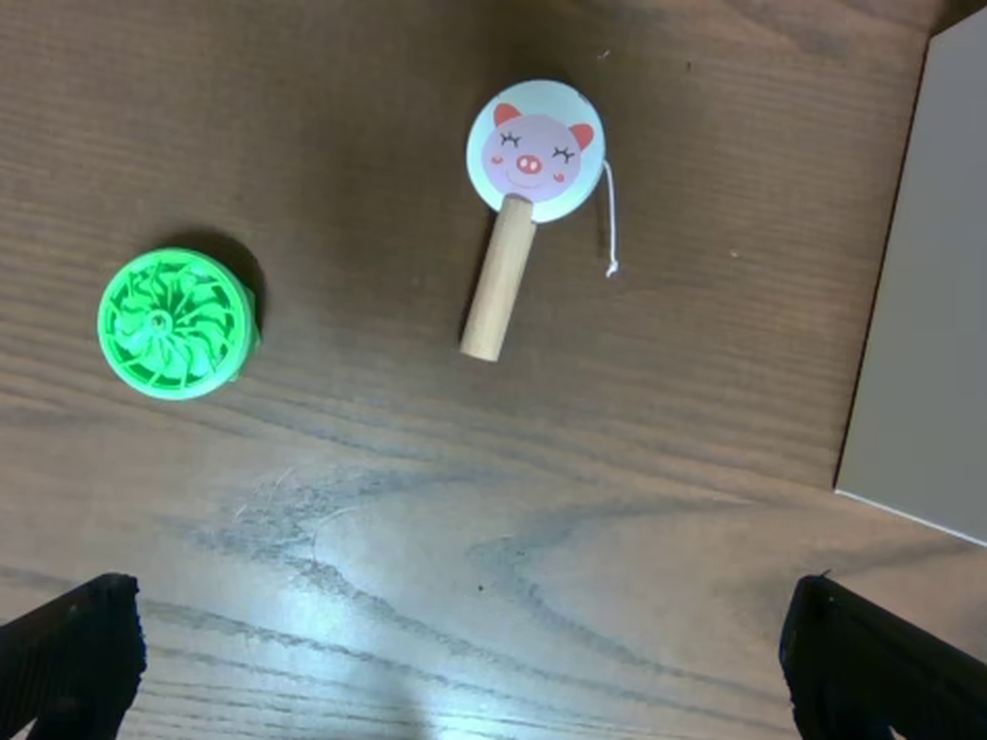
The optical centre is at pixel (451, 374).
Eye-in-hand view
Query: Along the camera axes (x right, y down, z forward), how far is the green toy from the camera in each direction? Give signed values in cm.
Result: [-9.3, -1.4, 22.9]
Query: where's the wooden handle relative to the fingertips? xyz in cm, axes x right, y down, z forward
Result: [2.3, -8.5, 14.4]
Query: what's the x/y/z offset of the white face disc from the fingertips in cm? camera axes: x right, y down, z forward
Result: [3.1, -11.9, 14.4]
